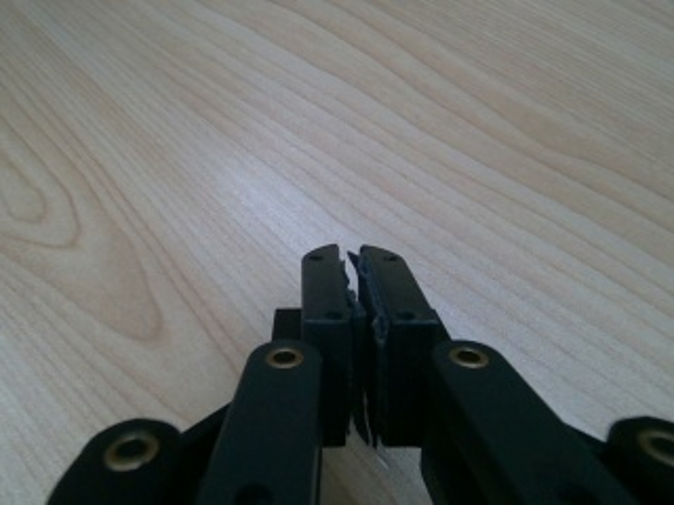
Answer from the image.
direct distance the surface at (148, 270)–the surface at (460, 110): 11.1 cm
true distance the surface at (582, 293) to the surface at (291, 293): 7.6 cm
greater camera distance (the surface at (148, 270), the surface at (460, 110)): the surface at (460, 110)
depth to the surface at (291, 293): 11.5 cm
